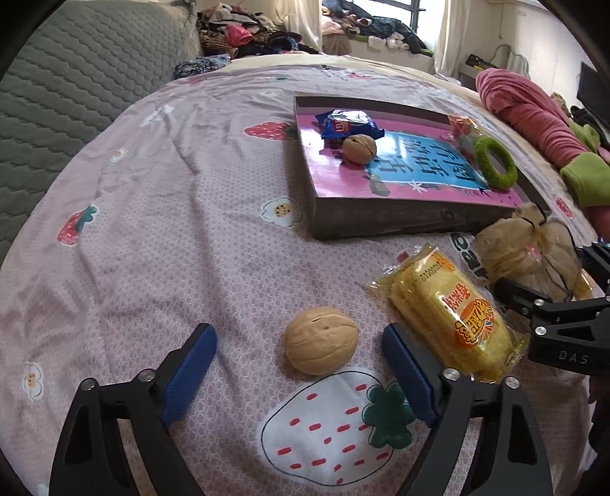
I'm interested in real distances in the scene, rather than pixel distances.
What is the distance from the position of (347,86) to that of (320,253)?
16.41 inches

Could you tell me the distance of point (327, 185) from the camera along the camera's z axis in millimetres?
191

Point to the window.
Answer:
(395, 10)

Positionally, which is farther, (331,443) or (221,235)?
(221,235)

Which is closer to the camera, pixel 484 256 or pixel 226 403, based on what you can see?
pixel 226 403

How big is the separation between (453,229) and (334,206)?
0.109 meters

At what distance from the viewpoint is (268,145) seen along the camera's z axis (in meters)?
0.235

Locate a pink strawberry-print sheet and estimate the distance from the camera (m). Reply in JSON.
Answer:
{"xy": [171, 228], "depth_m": 0.155}

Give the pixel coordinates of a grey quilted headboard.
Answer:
(76, 76)

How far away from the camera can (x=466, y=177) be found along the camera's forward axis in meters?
0.218

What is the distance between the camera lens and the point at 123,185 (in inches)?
7.47

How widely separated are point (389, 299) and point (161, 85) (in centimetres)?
104.6

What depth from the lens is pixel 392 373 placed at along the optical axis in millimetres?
102

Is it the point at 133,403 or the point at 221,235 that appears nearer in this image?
the point at 133,403

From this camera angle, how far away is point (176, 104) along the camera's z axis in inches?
13.51

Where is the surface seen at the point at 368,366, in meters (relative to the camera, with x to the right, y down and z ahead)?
(0.033, 0.052, 0.105)

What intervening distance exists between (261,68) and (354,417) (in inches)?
31.24

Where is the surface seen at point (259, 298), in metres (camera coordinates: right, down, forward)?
(-0.023, 0.020, 0.127)

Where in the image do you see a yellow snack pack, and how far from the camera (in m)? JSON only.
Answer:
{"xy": [450, 311], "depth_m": 0.098}

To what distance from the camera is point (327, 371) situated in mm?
97

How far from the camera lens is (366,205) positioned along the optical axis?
0.145 m

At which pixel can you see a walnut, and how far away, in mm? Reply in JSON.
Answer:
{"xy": [321, 340], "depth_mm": 94}
